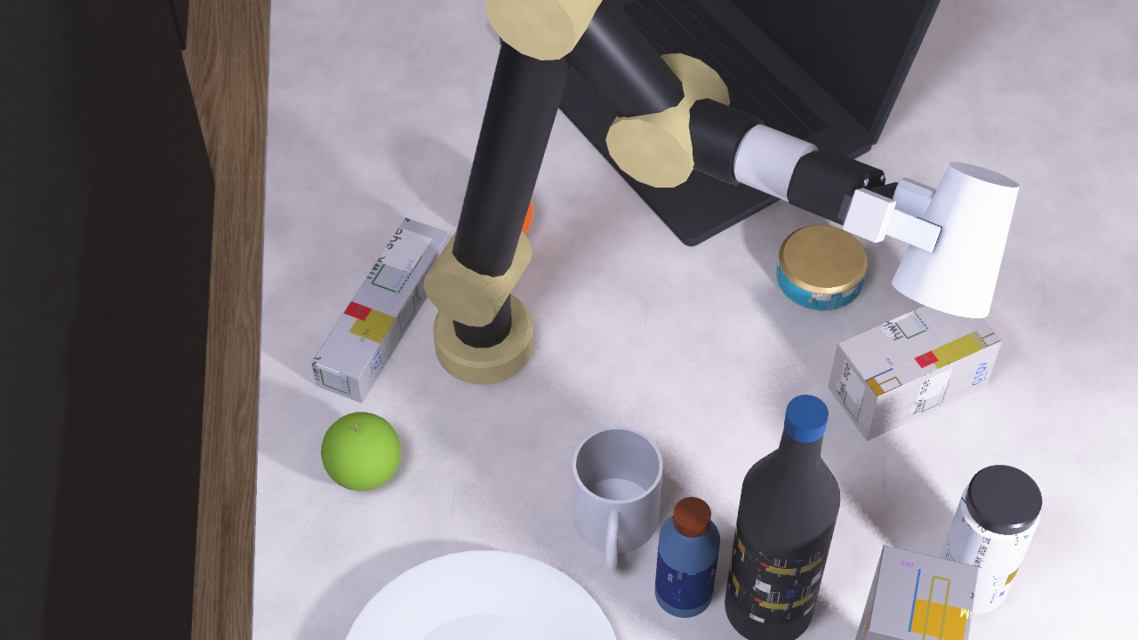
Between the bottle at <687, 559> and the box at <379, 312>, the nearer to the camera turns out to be the bottle.
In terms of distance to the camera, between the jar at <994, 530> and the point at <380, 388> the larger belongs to the point at <380, 388>.
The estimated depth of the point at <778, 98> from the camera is 180 cm.
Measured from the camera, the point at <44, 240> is 169 cm away.
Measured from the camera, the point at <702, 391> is 160 cm away.
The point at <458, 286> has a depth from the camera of 150 cm.
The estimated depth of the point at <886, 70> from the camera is 172 cm.
